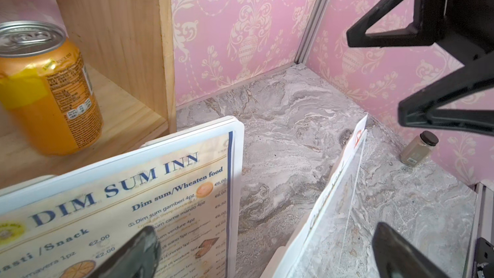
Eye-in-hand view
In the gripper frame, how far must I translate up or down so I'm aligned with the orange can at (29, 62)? 0.042 m up
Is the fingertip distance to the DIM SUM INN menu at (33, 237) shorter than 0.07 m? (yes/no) No
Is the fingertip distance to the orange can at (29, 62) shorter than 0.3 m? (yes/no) Yes
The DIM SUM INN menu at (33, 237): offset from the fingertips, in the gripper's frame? 0.153 m to the left; 0.048 m down; 0.031 m forward
